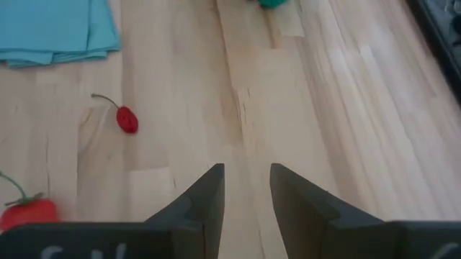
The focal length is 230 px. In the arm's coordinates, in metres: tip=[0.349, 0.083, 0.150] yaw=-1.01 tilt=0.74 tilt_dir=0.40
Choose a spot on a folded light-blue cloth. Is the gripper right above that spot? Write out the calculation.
Folded light-blue cloth: pixel (57, 29)
Spot straight below the gripper: (216, 200)
Error right in the image ≈ -0.202 m
Error up in the image ≈ 0.193 m
Image right, in the arm's axes = (cos(yaw), sin(yaw)) = (cos(-1.01), sin(-1.01)) = (0.532, -0.847)
Image up, in the arm's axes = (-sin(yaw), cos(yaw)) = (0.847, 0.532)
Move = error right · image right + error up · image up = -0.202 · (0.532, -0.847) + 0.193 · (0.847, 0.532) = (0.056, 0.274) m
Goal = tip + move = (0.349, 0.083) + (0.056, 0.274) = (0.405, 0.357) m
Length of the move = √(0.056² + 0.274²) = 0.280 m
Lined up (within 0.02 m)? 0.280 ≥ 0.02, so no
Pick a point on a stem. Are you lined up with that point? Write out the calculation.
Stem: pixel (106, 98)
Spot straight below the gripper: (216, 200)
Error right in the image ≈ -0.135 m
Error up in the image ≈ 0.112 m
Image right, in the arm's axes = (cos(yaw), sin(yaw)) = (cos(-1.01), sin(-1.01)) = (0.532, -0.847)
Image up, in the arm's axes = (-sin(yaw), cos(yaw)) = (0.847, 0.532)
Move = error right · image right + error up · image up = -0.135 · (0.532, -0.847) + 0.112 · (0.847, 0.532) = (0.023, 0.174) m
Goal = tip + move = (0.349, 0.083) + (0.023, 0.174) = (0.372, 0.257) m
Length of the move = √(0.023² + 0.174²) = 0.176 m
Lined up (within 0.02 m)? 0.176 ≥ 0.02, so no
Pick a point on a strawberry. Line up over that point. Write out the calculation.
Strawberry: pixel (29, 211)
Spot straight below the gripper: (216, 200)
Error right in the image ≈ -0.167 m
Error up in the image ≈ -0.017 m
Image right, in the arm's axes = (cos(yaw), sin(yaw)) = (cos(-1.01), sin(-1.01)) = (0.532, -0.847)
Image up, in the arm's axes = (-sin(yaw), cos(yaw)) = (0.847, 0.532)
Move = error right · image right + error up · image up = -0.167 · (0.532, -0.847) + (-0.017) · (0.847, 0.532) = (-0.103, 0.132) m
Goal = tip + move = (0.349, 0.083) + (-0.103, 0.132) = (0.246, 0.215) m
Length of the move = √((-0.103)² + 0.132²) = 0.167 m
Already lined up (within 0.02 m)? 0.167 ≥ 0.02, so no
